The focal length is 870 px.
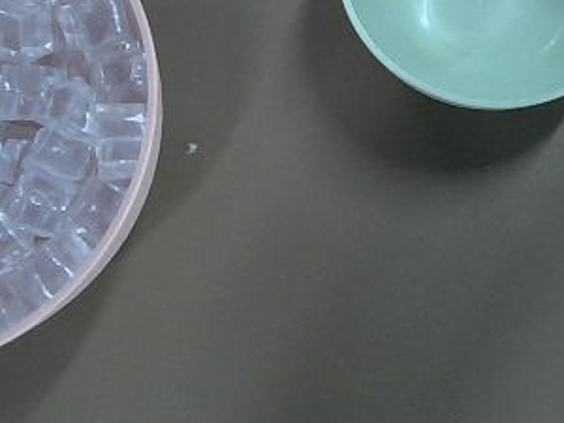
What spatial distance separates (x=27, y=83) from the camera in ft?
1.245

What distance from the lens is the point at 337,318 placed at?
401 millimetres

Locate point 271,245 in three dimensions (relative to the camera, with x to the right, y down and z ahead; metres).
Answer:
(-0.005, 0.016, 0.409)

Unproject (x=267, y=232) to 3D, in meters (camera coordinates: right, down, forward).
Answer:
(-0.006, 0.009, 0.410)

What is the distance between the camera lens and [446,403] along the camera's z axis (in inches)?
15.35

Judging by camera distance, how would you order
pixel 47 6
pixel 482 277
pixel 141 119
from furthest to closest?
pixel 482 277 → pixel 47 6 → pixel 141 119

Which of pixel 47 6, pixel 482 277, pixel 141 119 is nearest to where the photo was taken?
pixel 141 119

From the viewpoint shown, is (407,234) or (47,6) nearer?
(47,6)

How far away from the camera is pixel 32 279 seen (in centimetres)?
34.8

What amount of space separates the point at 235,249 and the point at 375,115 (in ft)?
0.298

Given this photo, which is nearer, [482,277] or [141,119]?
[141,119]

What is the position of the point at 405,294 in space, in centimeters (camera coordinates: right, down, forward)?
(5.6, 3.7, 39.8)

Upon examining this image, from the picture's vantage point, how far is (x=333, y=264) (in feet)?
1.326

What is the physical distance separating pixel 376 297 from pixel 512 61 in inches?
4.95

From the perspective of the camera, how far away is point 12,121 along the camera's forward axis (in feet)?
1.258

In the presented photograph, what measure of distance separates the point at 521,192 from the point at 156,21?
0.196 metres

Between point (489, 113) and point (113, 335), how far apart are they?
203 mm

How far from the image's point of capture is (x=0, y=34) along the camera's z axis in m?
0.378

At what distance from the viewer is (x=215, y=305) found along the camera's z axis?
408 mm

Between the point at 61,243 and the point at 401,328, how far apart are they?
0.153m

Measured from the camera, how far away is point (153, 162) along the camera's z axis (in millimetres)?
349

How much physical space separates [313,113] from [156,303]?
11.5 centimetres
